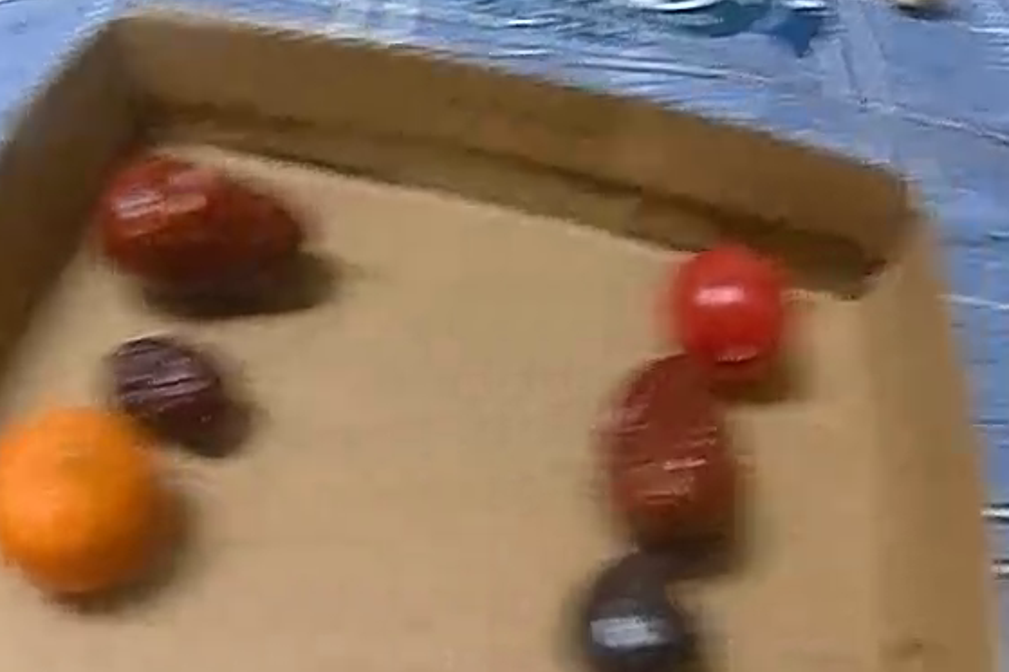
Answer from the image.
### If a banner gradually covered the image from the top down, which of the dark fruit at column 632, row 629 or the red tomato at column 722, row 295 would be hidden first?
the red tomato

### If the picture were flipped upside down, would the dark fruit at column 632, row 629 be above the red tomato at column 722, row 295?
yes

